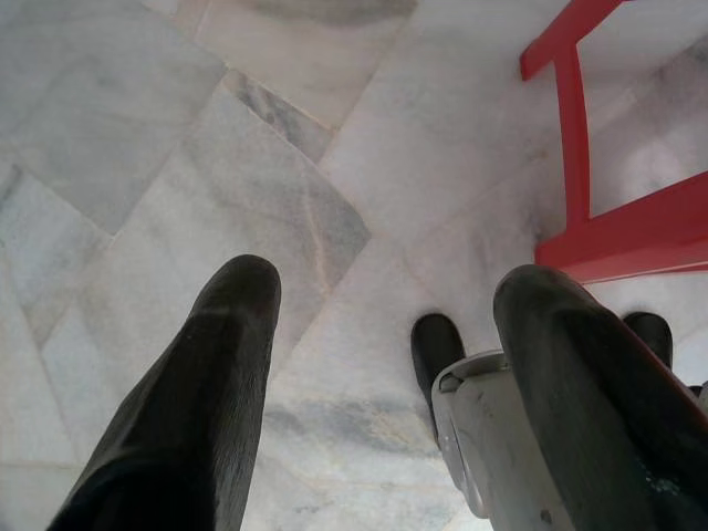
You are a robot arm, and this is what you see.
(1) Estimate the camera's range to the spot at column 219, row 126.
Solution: approx. 682 millimeters
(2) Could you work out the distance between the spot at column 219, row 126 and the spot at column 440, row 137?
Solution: approx. 330 millimeters
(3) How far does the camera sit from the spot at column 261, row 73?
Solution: approx. 678 millimeters
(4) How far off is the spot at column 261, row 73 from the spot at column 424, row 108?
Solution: approx. 250 millimeters
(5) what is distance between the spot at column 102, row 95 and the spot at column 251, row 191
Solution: approx. 290 millimeters
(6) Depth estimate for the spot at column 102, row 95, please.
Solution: approx. 706 millimeters
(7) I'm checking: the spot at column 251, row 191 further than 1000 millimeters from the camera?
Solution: no
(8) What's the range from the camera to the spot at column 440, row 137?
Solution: approx. 645 millimeters
